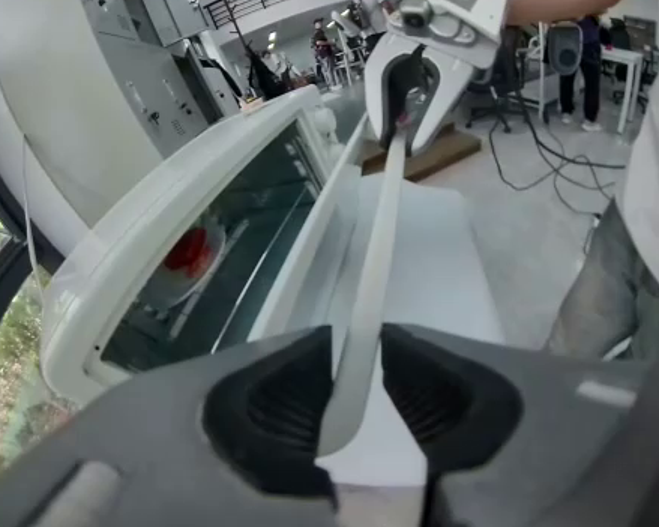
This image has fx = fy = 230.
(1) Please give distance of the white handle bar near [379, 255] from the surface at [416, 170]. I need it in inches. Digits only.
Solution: 63.3
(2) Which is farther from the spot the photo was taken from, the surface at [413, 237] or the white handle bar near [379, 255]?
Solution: surface at [413, 237]
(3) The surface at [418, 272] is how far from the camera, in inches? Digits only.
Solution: 13.2
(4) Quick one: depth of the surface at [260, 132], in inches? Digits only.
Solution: 7.6
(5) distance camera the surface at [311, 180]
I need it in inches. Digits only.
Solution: 13.2
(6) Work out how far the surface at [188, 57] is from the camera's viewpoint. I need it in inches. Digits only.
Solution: 28.4
